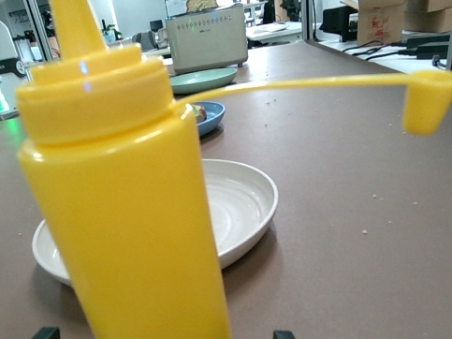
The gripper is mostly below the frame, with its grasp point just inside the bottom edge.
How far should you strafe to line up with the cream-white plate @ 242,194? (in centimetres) Right: 5.5 centimetres
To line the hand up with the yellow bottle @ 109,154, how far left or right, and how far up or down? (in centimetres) Left: 0.8 centimetres and up: 8.0 centimetres
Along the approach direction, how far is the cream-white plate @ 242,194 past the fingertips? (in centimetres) 16.4 centimetres
